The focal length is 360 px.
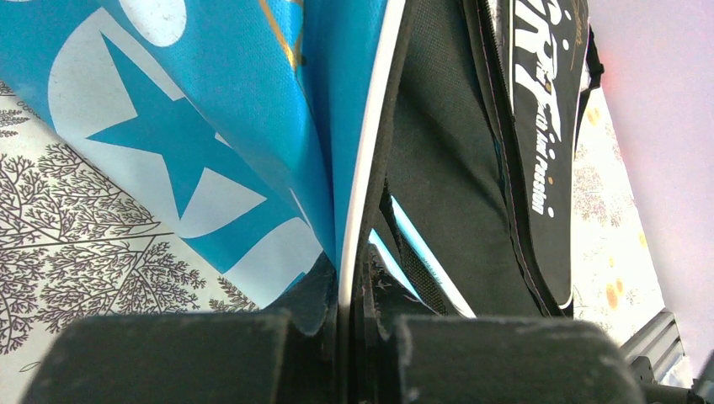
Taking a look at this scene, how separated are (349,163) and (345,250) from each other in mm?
21

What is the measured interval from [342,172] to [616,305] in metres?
0.580

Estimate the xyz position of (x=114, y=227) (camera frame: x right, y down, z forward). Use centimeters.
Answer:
(-11.2, 1.0, 16.5)

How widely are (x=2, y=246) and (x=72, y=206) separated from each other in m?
0.027

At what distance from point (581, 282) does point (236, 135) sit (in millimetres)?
488

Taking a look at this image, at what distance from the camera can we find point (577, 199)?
505mm

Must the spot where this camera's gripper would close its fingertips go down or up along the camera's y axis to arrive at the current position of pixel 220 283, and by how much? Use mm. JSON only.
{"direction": "down", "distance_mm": 22}

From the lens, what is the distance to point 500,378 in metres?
0.030

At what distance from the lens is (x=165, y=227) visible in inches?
7.03

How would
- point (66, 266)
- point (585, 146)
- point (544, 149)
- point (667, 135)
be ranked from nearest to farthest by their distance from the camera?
1. point (66, 266)
2. point (544, 149)
3. point (585, 146)
4. point (667, 135)

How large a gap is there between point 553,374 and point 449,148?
206 mm

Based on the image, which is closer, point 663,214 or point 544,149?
point 544,149

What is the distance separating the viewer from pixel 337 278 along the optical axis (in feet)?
0.327

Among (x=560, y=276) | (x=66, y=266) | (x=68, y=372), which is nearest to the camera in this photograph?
(x=68, y=372)

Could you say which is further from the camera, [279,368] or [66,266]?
[66,266]

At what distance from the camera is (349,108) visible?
82 mm

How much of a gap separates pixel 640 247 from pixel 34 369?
788 mm

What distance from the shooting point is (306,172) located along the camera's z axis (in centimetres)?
10.0

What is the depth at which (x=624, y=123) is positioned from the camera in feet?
2.266

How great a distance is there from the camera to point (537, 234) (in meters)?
0.332

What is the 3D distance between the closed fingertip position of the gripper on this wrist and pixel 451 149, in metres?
0.113

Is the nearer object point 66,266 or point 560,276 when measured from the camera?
point 66,266

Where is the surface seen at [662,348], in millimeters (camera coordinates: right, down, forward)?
(489, 231, 577)

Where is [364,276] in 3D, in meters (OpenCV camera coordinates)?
(0.002, 0.020, 0.102)

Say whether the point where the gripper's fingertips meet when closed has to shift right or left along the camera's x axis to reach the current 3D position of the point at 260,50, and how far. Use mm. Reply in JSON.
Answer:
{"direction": "left", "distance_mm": 23}

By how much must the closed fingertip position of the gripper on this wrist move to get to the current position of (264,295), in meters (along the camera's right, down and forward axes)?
(-0.047, 0.028, 0.041)

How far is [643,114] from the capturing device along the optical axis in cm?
66.8
